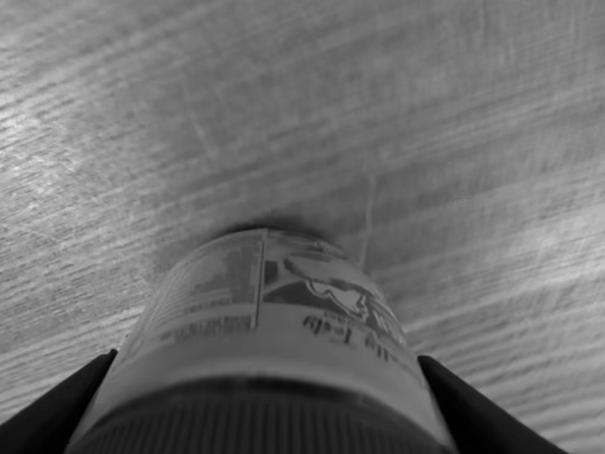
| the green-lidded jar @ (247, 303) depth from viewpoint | 8 centimeters |
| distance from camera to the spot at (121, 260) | 11 centimeters |
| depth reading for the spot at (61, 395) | 7 centimeters |
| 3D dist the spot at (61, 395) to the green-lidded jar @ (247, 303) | 4 centimeters |
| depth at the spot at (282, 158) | 10 centimeters |
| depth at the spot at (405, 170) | 11 centimeters |
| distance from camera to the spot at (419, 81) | 10 centimeters |
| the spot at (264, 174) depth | 10 centimeters |
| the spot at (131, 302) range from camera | 11 centimeters |
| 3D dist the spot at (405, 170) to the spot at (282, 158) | 3 centimeters |
